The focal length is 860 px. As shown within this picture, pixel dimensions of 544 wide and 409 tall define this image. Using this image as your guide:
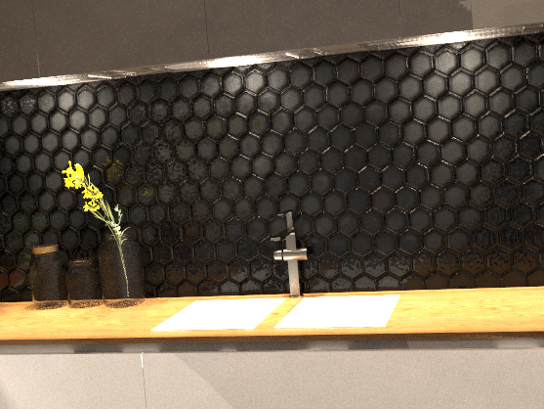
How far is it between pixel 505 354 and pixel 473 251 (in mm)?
629

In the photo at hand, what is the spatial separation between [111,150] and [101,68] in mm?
461

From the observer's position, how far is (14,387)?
273 centimetres

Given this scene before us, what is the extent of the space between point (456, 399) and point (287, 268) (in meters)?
0.88

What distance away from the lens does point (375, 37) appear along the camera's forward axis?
259 centimetres

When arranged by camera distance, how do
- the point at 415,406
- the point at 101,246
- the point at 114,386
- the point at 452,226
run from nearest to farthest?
1. the point at 415,406
2. the point at 114,386
3. the point at 452,226
4. the point at 101,246

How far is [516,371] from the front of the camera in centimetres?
234

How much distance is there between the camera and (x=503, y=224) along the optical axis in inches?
114

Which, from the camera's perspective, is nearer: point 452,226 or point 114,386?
point 114,386

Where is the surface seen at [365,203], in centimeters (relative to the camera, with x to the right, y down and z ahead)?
(32, -1, 299)

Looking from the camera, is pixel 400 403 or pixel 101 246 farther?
pixel 101 246

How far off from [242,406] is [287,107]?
106cm

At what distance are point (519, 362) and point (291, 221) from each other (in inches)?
37.8

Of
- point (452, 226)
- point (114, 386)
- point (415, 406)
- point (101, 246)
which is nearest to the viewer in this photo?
point (415, 406)

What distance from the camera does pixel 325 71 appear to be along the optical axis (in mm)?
2980

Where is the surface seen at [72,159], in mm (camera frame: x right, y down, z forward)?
(-754, -172, 3247)

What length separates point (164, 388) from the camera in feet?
8.53

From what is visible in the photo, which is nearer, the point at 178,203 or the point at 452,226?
the point at 452,226

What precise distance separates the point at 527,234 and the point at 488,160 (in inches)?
10.7

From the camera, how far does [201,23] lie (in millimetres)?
2715

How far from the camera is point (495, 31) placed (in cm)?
258

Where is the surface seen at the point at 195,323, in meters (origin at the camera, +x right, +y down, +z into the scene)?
(-0.27, 0.42, 3.06)

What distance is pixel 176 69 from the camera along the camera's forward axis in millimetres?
3015
